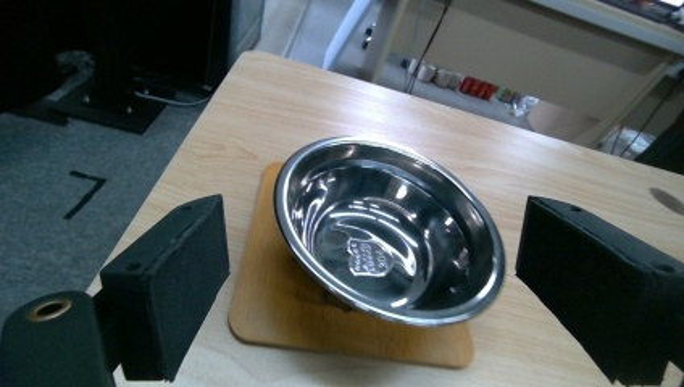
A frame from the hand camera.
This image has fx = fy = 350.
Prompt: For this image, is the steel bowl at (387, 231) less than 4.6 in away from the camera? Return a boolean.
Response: false

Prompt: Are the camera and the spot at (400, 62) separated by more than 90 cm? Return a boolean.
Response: true

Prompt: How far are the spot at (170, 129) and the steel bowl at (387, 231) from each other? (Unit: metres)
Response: 1.241 m

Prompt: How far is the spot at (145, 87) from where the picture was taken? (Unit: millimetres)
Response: 1382 mm.

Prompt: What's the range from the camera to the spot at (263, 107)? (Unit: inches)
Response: Approximately 13.1 in.

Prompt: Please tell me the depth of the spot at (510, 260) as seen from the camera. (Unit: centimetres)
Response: 27.5 cm.

